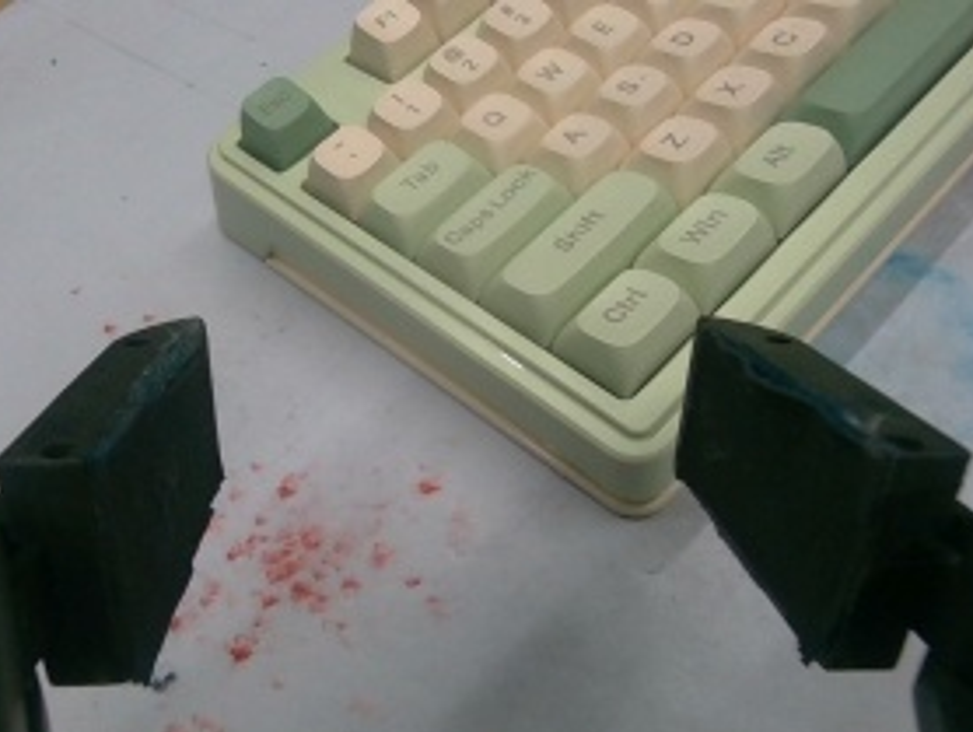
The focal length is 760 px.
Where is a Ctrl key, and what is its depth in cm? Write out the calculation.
Pixel: (635, 323)
Opposite edges: (585, 373), (675, 284)
Apparent size = √((675 − 585)² + (373 − 284)²) = 127 px
Physical size ≈ 2.2 cm
Distance from the camera = focal length × physical size ÷ apparent size = 760 × 2.2 ÷ 127 = 13.2 cm
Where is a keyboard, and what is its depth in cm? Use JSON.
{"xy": [540, 180], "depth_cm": 15.7}
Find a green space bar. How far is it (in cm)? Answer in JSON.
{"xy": [922, 36], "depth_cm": 15.6}
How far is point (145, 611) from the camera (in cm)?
8.4
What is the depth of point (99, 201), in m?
0.248
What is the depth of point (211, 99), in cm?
26.5
